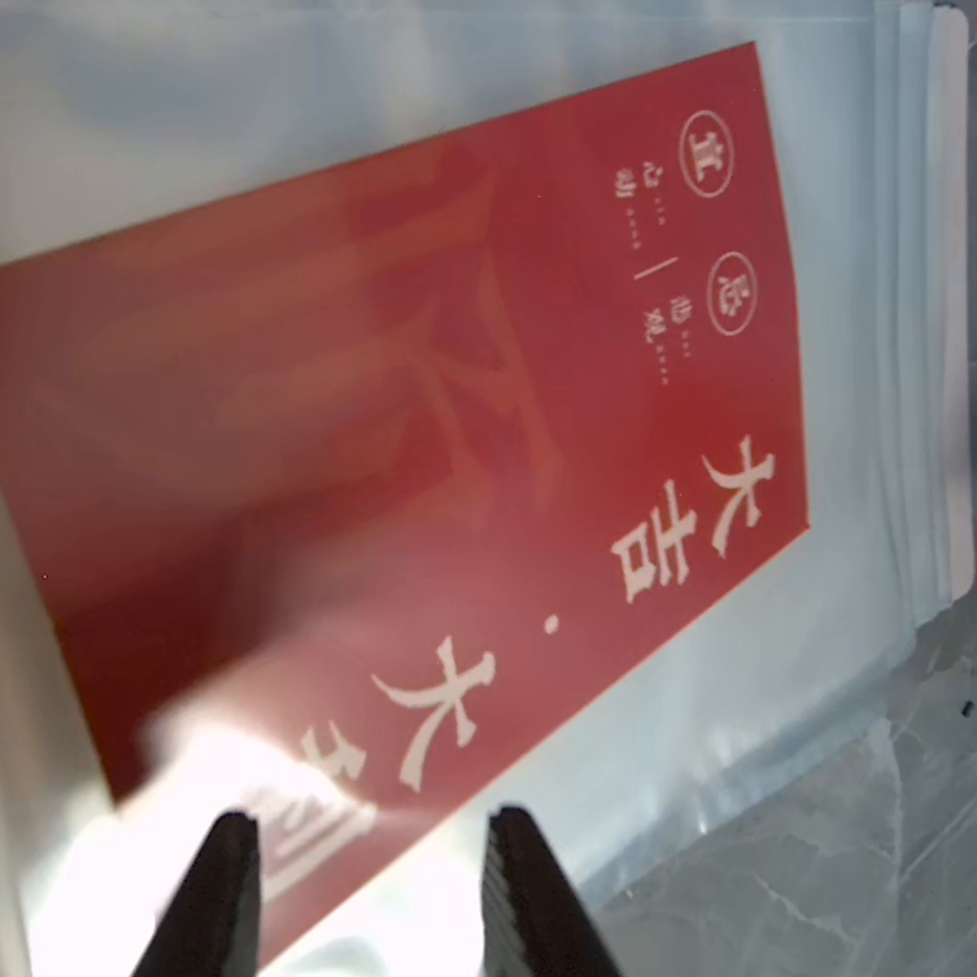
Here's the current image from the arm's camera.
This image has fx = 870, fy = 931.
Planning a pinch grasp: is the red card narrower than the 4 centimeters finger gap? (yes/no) No.
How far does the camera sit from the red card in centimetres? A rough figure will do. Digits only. 12
